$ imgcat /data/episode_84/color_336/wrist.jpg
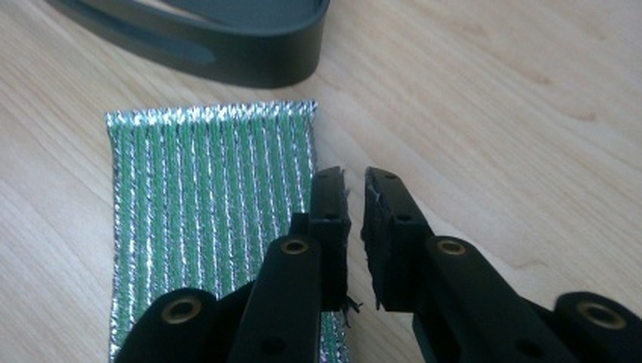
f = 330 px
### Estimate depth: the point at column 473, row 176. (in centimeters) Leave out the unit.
17.0

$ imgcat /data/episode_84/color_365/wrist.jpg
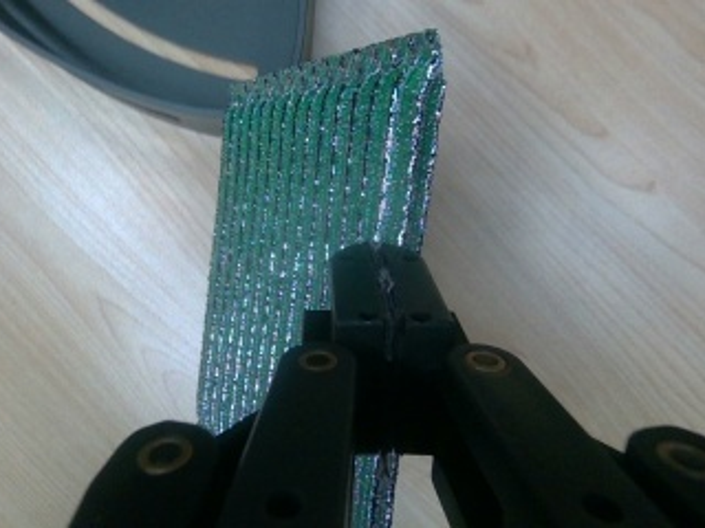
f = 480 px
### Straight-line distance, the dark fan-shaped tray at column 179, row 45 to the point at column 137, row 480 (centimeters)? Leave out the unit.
21.2

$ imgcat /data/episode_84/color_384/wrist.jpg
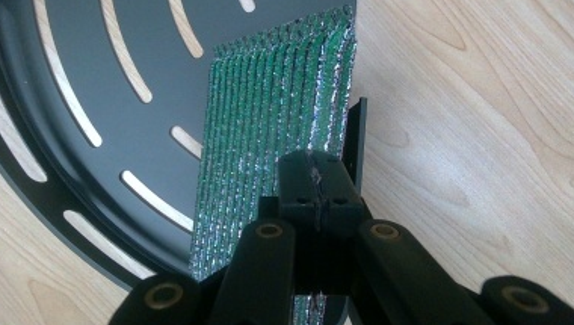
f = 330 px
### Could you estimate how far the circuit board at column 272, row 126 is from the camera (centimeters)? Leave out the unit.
13.3

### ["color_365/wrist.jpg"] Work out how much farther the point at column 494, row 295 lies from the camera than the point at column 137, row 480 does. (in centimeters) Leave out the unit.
17.3

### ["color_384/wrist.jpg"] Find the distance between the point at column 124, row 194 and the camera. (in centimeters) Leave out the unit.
19.1

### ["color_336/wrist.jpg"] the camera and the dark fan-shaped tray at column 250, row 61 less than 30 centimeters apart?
Yep

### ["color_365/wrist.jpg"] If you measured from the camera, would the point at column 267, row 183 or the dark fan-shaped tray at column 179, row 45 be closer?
point at column 267, row 183

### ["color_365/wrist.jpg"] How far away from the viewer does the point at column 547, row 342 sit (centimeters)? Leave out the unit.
22.6

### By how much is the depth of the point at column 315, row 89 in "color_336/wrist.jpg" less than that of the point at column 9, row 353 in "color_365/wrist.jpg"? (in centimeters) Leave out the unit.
4.6

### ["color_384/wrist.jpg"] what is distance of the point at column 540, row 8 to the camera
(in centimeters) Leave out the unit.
19.5

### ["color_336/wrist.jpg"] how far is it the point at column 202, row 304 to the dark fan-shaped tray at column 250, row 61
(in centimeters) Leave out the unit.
11.8

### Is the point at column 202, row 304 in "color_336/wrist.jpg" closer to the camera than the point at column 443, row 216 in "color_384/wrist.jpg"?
Yep

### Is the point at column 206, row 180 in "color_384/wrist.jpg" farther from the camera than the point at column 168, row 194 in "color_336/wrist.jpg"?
Yep

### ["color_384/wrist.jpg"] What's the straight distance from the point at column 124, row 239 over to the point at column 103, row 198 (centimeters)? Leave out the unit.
2.7

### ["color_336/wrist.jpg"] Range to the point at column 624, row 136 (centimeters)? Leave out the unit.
18.9

